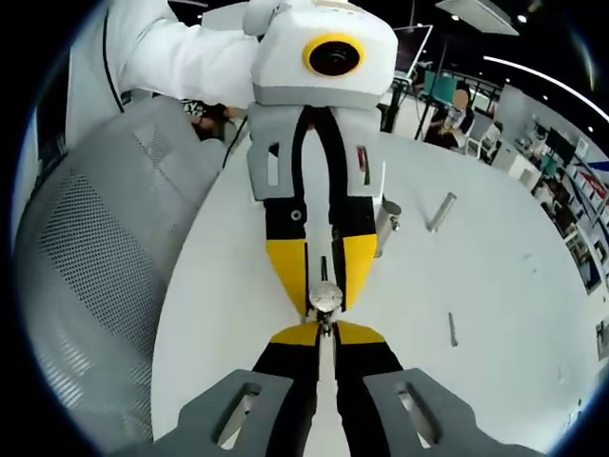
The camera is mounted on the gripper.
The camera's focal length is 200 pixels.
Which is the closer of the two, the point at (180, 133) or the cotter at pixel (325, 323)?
The cotter at pixel (325, 323)

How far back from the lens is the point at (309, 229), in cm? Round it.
23 cm

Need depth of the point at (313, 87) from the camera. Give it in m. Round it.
0.09 m

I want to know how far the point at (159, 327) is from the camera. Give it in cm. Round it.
13 cm

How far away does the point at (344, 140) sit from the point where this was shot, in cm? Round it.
11 cm

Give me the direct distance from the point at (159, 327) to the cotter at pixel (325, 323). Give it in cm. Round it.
16 cm

